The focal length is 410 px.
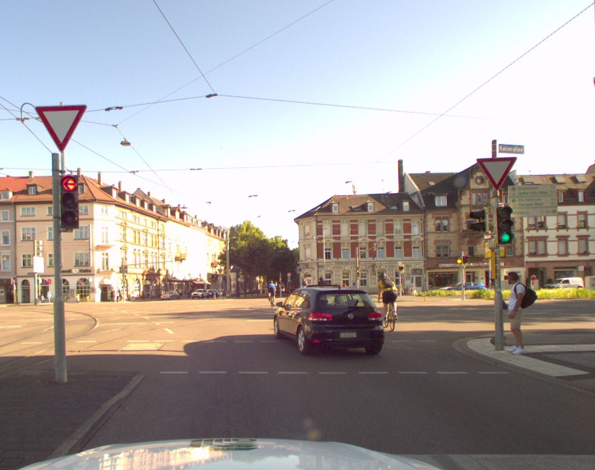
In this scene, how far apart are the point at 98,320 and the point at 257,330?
851 centimetres

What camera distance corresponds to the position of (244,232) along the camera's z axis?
69.0 meters

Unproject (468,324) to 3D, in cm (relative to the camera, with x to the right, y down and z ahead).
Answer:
(582, 318, 1555)

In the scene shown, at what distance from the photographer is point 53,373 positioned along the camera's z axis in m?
5.84

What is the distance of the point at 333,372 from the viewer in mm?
7138

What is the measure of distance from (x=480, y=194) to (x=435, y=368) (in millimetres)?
60645

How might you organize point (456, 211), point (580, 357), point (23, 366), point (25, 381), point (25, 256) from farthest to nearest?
point (456, 211) > point (25, 256) > point (580, 357) > point (23, 366) > point (25, 381)

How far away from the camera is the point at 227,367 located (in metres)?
7.14

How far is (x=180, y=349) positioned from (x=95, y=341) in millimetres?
2794

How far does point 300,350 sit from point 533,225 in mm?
65372

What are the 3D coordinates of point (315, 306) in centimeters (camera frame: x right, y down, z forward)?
(31, 146, 844)

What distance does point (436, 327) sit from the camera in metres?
14.4

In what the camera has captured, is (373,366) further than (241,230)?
No

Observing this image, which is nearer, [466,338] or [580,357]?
[580,357]

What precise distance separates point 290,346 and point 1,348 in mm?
7138

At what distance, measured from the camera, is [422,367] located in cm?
771

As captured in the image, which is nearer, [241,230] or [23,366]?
[23,366]

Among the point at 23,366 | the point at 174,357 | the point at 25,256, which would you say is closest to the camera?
the point at 23,366

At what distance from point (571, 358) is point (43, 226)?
6040 centimetres

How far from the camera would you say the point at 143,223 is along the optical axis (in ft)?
215

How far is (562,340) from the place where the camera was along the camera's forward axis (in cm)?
1083

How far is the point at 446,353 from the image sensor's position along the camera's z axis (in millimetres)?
9397

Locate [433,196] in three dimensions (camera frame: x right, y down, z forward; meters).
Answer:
(18.39, -4.97, 64.08)
